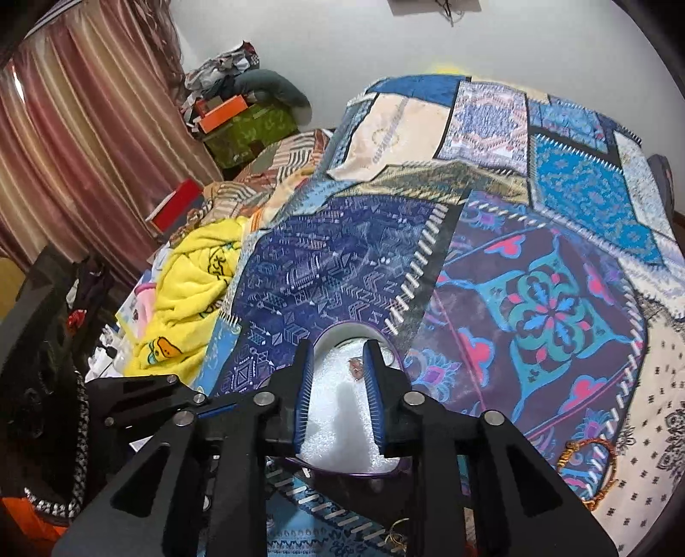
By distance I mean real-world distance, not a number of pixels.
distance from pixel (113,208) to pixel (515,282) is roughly 1831 millimeters
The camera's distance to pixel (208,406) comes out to 121 millimeters.
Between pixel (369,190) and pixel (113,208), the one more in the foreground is pixel (369,190).
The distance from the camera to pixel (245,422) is 67 millimeters.
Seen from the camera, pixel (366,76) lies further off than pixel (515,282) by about 915 millimeters.
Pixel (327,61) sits 1067 millimeters from the camera.
